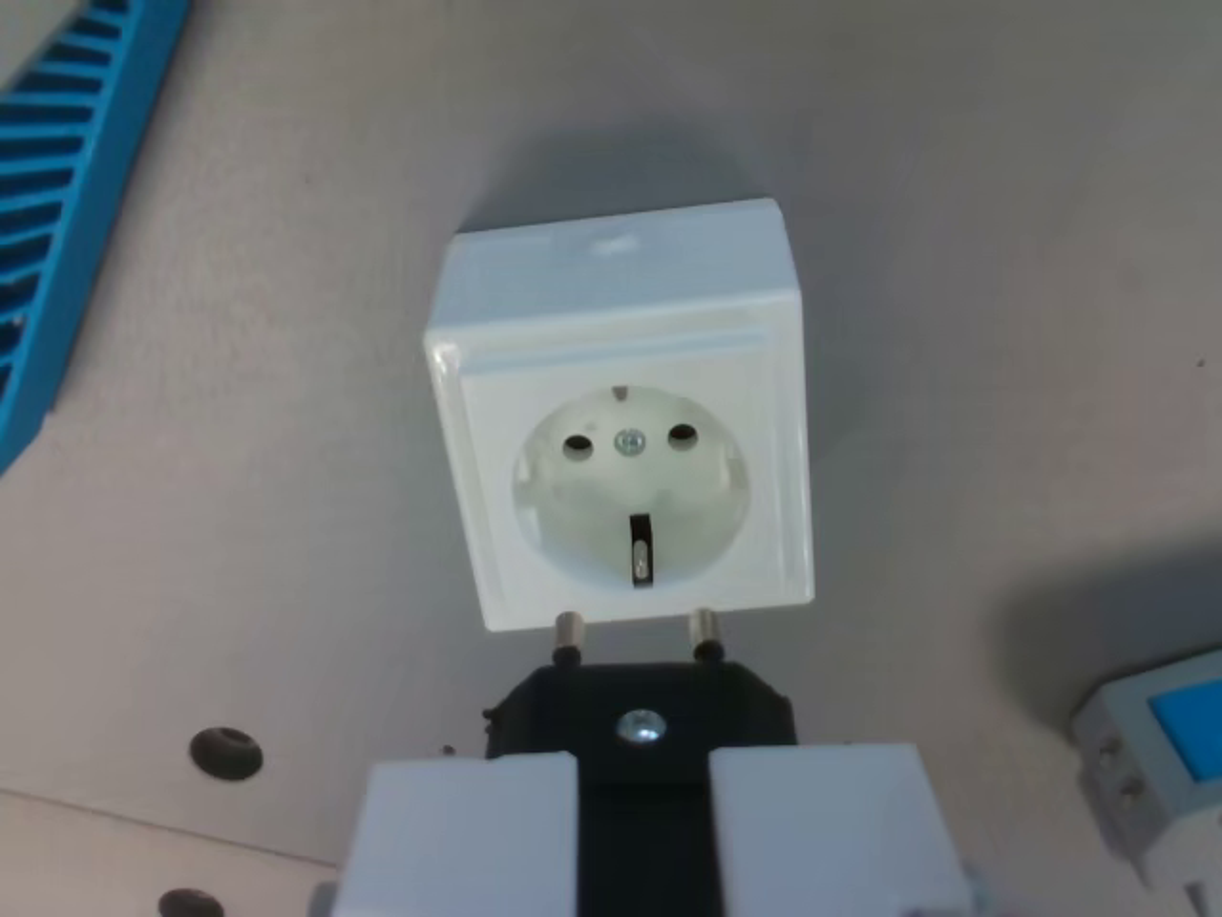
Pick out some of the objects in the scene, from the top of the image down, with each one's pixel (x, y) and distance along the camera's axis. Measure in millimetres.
1. blue plastic crate: [73, 121], 187 mm
2. white power socket: [621, 404], 205 mm

